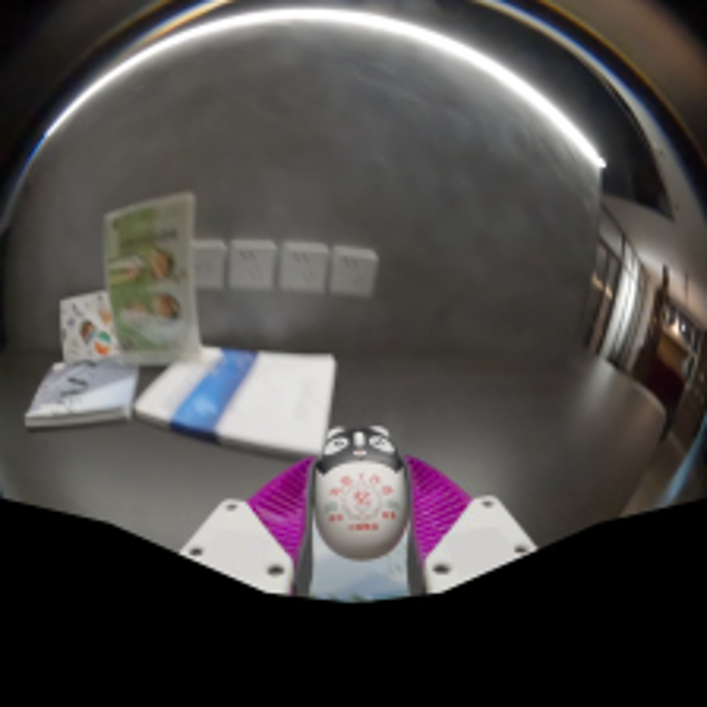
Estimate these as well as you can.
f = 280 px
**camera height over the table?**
28.0 centimetres

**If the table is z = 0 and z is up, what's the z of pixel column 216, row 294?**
13.2 centimetres

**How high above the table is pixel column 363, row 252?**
23.4 centimetres

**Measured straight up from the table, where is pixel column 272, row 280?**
16.3 centimetres

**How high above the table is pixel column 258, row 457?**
0.0 centimetres

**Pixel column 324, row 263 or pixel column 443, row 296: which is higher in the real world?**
pixel column 324, row 263

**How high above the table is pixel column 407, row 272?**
20.6 centimetres

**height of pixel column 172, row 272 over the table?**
19.3 centimetres

